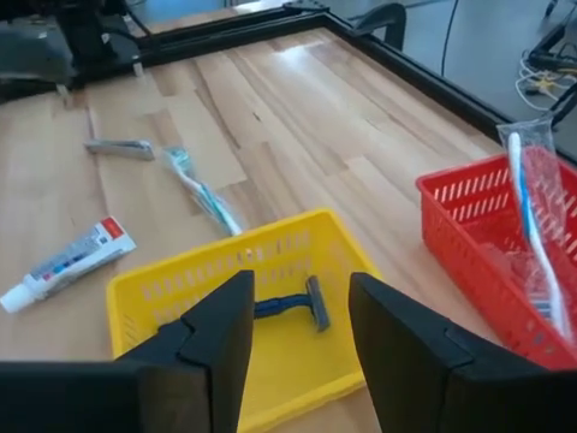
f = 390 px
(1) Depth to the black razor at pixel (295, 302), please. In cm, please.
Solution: The depth is 26.7 centimeters.
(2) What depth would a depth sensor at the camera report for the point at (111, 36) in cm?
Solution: I'd estimate 55.0 centimeters.
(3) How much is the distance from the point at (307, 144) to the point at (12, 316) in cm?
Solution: Just about 30.5 centimeters.
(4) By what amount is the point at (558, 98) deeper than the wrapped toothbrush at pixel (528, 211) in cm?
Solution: 175.2 centimeters, approximately.
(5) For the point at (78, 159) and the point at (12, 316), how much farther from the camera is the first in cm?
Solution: Looks like 13.5 centimeters.
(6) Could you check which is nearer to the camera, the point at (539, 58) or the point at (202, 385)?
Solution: It looks like the point at (202, 385) is nearer.
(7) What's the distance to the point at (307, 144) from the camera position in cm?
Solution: Around 41.8 centimeters.
